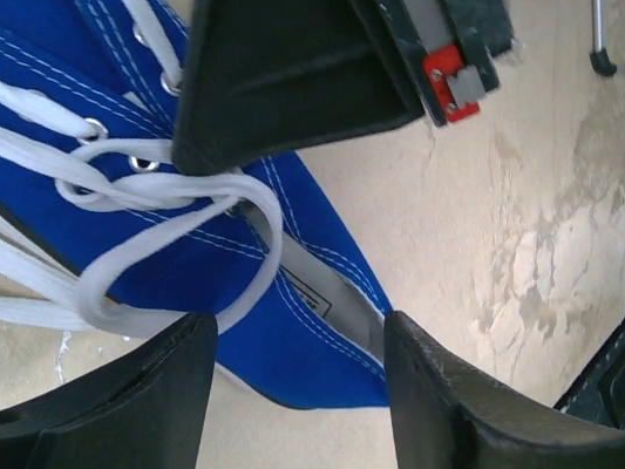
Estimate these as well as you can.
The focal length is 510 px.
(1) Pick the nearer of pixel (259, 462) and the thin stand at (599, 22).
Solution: pixel (259, 462)
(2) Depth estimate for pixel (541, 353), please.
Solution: 34.9 cm
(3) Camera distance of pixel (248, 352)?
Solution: 19.1 cm
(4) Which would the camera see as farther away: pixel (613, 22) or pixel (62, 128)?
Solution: pixel (613, 22)
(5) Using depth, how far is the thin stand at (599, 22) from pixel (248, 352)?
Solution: 34.6 cm
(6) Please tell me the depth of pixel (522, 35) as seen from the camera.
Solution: 31.6 cm
